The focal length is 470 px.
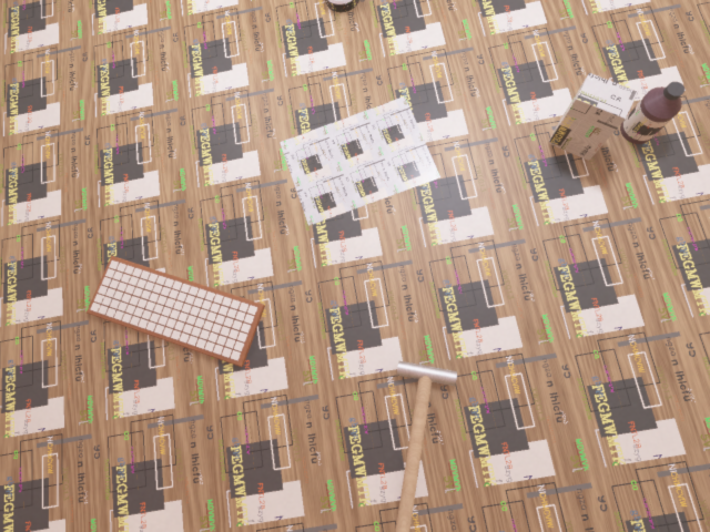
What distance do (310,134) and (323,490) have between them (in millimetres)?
733

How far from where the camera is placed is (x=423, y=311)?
3.070ft

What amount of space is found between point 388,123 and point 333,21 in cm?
30.2

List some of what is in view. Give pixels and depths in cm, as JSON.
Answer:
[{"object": "keyboard", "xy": [176, 310], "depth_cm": 96.5}, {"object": "box", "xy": [592, 116], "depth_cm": 85.6}, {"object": "bottle", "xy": [652, 113], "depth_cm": 88.3}]

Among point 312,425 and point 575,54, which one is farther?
point 575,54

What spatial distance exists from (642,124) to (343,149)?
0.60 metres

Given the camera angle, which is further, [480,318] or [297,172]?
[297,172]

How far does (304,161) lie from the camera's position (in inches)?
40.81

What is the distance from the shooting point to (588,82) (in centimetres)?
84.1

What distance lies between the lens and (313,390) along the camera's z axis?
3.017ft

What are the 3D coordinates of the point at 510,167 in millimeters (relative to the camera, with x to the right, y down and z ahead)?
(327, -206, 989)

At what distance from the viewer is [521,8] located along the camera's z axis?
1077 mm

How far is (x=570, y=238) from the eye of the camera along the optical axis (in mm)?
943

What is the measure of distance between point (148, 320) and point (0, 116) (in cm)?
66.2

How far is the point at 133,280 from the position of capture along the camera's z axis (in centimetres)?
98.9

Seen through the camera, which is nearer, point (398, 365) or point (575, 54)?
point (398, 365)

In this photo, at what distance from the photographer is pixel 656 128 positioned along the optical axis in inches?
35.94

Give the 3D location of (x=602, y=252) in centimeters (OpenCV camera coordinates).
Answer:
(49.0, -2.7, 93.1)
